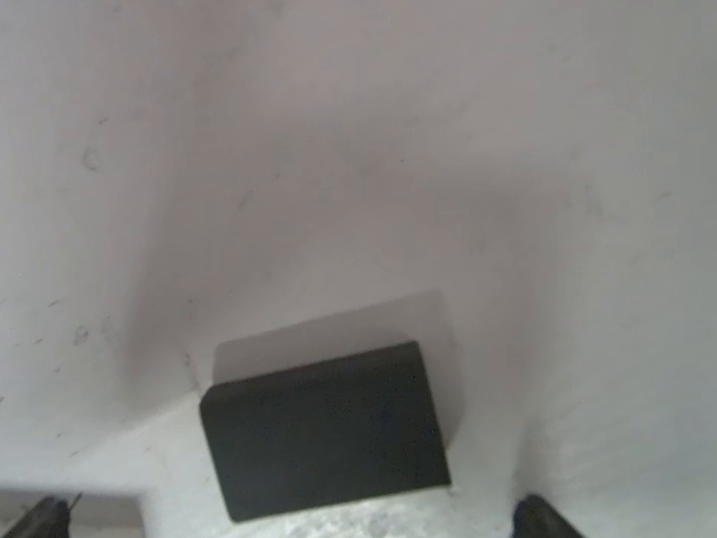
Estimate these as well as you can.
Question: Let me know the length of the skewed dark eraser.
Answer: 0.044 m

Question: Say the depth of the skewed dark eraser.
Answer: 0.096 m

